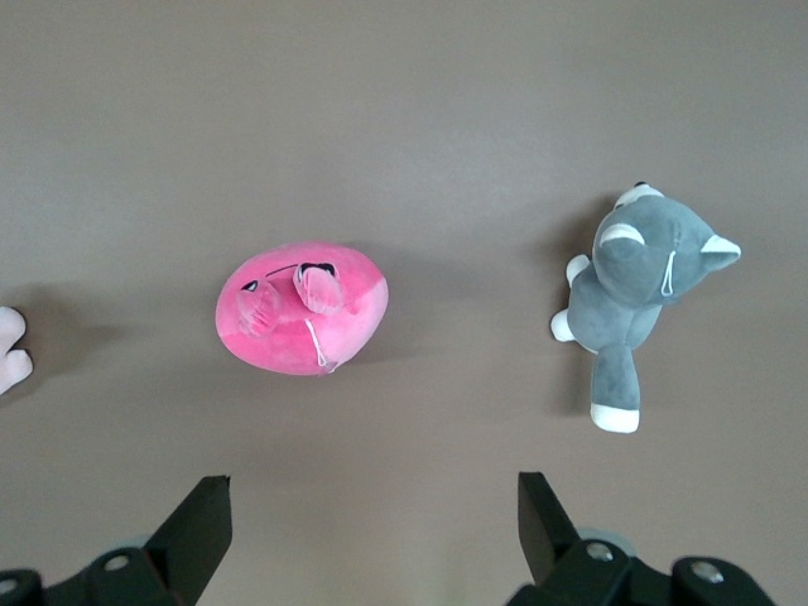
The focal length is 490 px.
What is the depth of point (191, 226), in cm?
60.3
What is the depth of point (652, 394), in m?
0.66
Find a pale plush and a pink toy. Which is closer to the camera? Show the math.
Pale plush: pixel (8, 344), depth ≈ 59.0 cm
Pink toy: pixel (304, 309), depth ≈ 46.8 cm
Compare the depths: 46.8 < 59.0
Closer to the camera: pink toy
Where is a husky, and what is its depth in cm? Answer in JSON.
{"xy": [638, 304], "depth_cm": 51.6}
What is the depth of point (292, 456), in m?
0.66
